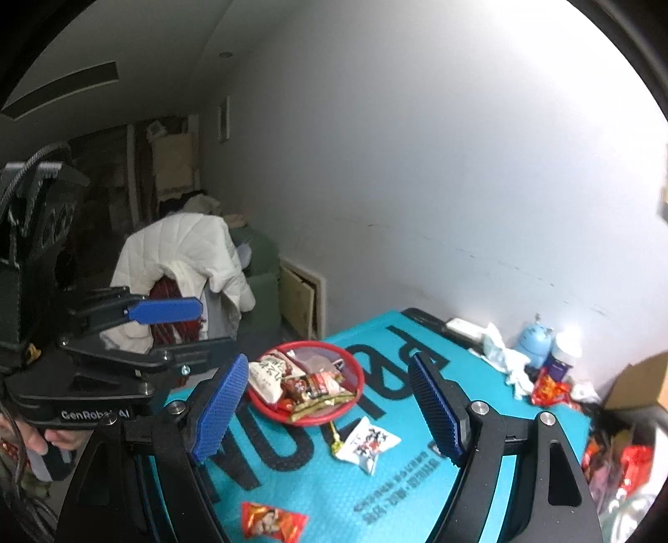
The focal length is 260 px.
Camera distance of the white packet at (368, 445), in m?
Approximately 0.295m.
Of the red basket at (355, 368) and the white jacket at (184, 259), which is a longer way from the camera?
The white jacket.
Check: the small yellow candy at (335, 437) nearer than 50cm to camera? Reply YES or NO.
YES
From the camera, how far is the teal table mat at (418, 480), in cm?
The camera is 25.7cm from the teal table mat at (418, 480).
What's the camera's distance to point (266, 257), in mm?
The camera is 1286mm from point (266, 257).
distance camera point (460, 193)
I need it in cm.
Around 51.8cm.
